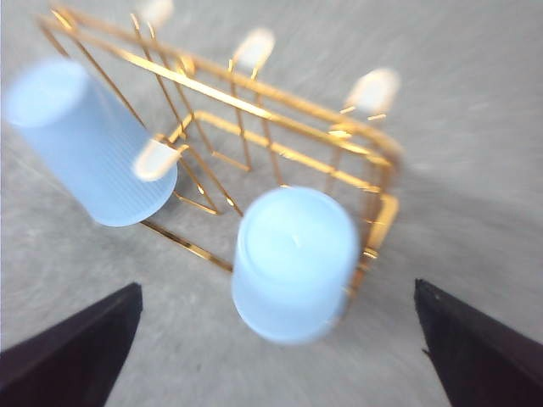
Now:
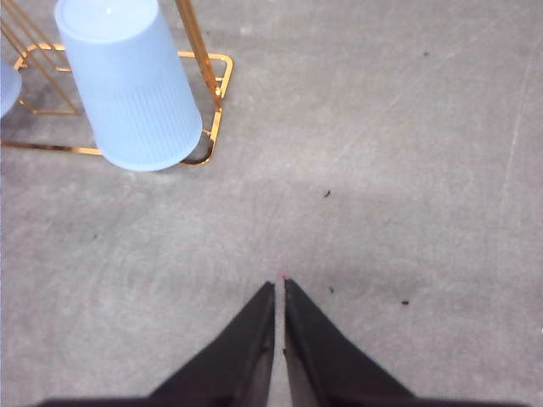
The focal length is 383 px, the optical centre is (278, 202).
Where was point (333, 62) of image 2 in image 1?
[518, 247]
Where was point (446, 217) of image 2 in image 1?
out of view
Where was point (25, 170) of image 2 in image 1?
[154, 260]
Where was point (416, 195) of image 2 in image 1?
out of view
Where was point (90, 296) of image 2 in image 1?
out of view
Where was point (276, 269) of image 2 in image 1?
out of view
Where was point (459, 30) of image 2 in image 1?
out of view
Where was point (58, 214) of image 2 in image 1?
[171, 327]
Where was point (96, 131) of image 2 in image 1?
[235, 301]
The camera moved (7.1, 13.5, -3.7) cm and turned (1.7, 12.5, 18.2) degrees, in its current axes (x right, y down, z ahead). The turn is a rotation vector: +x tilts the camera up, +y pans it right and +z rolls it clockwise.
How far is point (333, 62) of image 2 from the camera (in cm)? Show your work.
Same point in image 1: (518, 247)
Lens distortion: small
Corrected for the turn = (518, 247) rotated by (-1.7, -12.5, -18.2) degrees = (419, 196)
Shift in y = 196 - 62 = 134 px
Pixels from centre = 196 - 202 = -6 px
Depth = (focal length × move down - pixels from centre × move ahead) / shift = (383 × 13.5 - (-6) × (-3.7)) / 134 = (5170.5 - 22.2) / 134 = 5148.3 / 134 = 38.4 cm
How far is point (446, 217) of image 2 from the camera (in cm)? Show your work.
Same point in image 1: out of view, so can't triangulate
Depth ≈ 30.5 cm
